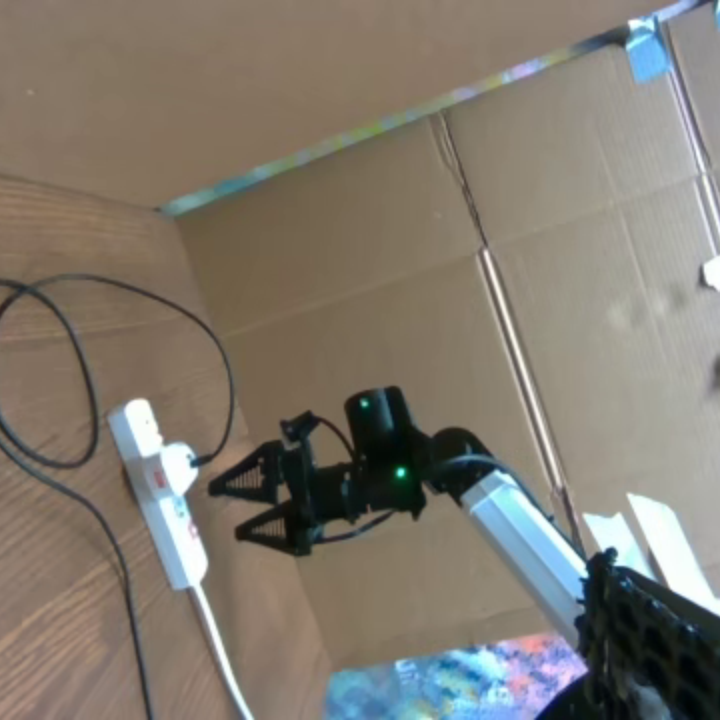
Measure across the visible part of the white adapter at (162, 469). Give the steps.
True span ≈ 20.5 cm
Edges: (135, 400), (203, 575)
Apparent span = √((203 - 135)² + (575 - 400)²) = 188 px
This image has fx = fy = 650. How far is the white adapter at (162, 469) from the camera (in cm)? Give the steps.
Depth = focal length · true span / apparent span = 650 · 20.5 / 188 = 70.9 cm
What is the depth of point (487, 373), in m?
0.991
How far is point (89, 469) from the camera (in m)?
0.617
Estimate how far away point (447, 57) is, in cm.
75.0
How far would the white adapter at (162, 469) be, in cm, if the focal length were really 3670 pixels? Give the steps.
Depth = focal length · true span / apparent span = 3670 · 20.5 / 188 = 400.2 cm
